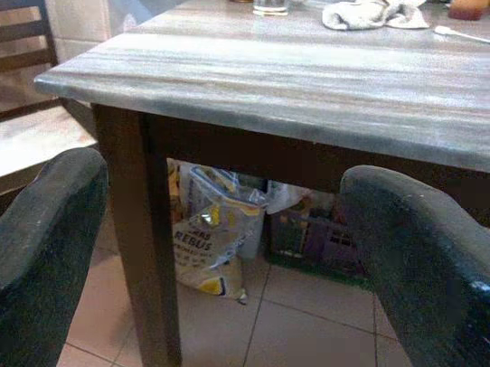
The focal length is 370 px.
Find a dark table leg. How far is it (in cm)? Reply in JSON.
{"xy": [139, 188], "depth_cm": 47.0}
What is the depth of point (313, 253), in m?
1.01
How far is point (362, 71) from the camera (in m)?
0.39
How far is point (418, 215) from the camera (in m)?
0.07
